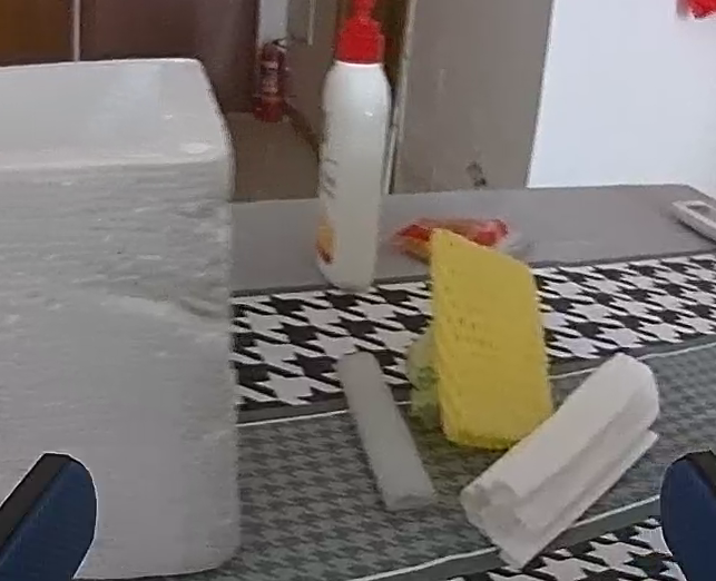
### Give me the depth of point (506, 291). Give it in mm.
352mm.

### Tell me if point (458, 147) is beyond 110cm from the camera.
Yes.

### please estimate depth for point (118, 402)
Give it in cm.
19.8cm.

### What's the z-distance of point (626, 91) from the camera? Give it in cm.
152.5cm.

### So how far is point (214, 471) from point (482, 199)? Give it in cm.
47.2cm.

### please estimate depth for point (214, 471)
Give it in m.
0.220m.

